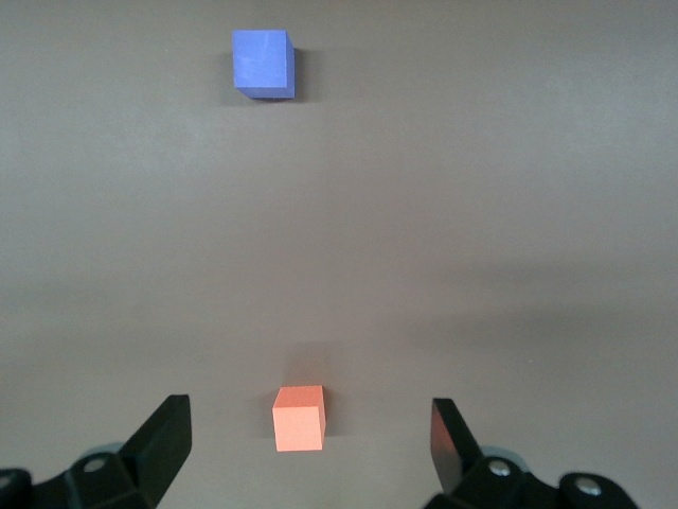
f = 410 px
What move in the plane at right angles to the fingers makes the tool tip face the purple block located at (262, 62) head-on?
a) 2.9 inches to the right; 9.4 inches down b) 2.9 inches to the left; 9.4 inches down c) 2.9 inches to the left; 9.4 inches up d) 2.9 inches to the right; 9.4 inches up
c
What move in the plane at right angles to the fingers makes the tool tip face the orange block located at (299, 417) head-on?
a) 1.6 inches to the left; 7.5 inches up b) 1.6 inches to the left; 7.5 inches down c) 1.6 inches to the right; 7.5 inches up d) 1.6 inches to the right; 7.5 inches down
b
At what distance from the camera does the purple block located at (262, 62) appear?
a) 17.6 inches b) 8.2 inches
a
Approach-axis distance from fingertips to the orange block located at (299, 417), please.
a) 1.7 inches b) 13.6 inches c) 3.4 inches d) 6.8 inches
b
